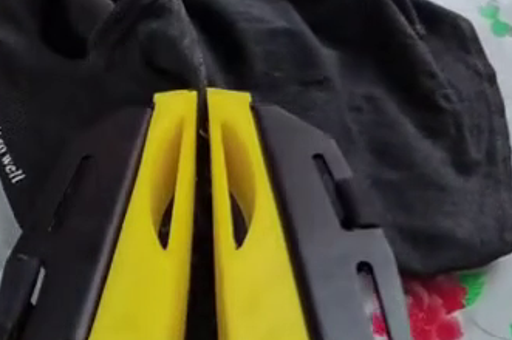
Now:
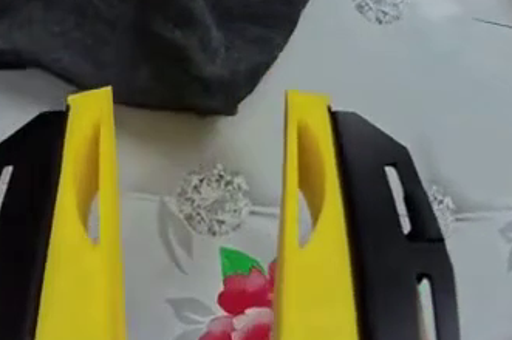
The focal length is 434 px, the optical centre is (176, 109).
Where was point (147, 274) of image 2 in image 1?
hidden
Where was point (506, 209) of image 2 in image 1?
out of view
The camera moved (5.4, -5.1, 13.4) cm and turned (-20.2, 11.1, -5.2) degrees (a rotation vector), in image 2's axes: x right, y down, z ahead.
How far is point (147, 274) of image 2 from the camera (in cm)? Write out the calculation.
Same point in image 1: hidden, so can't triangulate
Depth by eye ≈ 17.2 cm
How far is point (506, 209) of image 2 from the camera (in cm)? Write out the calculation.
Same point in image 1: out of view, so can't triangulate
Depth by eye ≈ 18.7 cm
